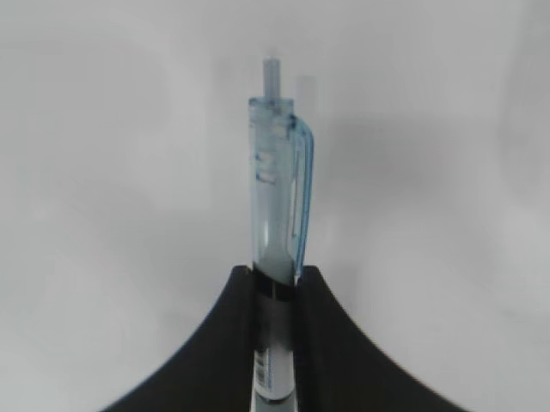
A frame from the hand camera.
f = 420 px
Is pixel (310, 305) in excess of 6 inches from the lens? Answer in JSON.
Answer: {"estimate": false}
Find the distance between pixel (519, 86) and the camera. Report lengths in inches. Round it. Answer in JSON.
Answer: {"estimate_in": 5}
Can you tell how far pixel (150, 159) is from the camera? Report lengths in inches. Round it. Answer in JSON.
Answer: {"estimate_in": 5}
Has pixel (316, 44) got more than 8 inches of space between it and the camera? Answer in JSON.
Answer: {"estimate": false}
